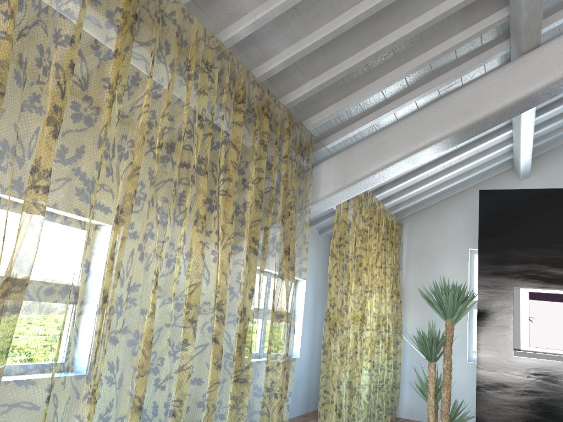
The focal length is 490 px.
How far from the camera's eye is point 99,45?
6.88 meters

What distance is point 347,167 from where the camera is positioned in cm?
394

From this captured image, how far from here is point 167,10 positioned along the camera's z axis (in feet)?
23.1

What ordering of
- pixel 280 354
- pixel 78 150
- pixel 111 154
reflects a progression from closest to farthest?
1. pixel 111 154
2. pixel 78 150
3. pixel 280 354

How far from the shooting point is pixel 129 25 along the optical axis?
38.4 ft

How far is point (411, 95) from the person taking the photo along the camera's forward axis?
4051mm

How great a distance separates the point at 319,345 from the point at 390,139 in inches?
138

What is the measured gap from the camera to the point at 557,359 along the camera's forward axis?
4.35 m

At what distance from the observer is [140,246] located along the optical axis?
6.30m

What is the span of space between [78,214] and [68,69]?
4.87 meters

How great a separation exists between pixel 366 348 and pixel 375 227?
14.1 feet

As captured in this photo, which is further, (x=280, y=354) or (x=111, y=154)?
(x=280, y=354)

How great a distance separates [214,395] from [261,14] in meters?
8.03

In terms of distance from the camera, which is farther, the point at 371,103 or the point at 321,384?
the point at 321,384

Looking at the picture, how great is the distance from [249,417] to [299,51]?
5603mm

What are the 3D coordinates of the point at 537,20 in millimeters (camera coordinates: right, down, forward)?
(1703, -1271, 3245)

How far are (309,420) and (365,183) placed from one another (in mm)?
3148

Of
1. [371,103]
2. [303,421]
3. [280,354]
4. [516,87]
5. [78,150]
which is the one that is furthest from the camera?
[280,354]

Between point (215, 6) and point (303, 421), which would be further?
point (303, 421)

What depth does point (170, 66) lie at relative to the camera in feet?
23.3

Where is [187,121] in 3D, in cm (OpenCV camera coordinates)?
(-141, -134, 732)

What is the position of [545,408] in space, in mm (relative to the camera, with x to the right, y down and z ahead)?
(2347, 1756, 4331)

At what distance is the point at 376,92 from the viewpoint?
3.77 meters
